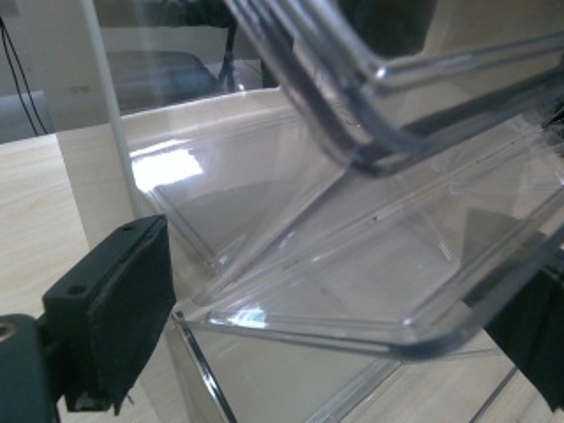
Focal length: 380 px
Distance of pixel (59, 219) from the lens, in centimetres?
Pixel (59, 219) sits about 30.7 centimetres away.
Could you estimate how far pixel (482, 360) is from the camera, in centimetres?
Roughly 25.3 centimetres.
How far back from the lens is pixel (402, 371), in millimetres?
241 millimetres.
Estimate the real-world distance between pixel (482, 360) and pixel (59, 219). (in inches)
They're about 13.0 inches apart.
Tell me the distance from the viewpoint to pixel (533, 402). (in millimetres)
Around 235 millimetres.
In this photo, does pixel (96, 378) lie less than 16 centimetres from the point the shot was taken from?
Yes
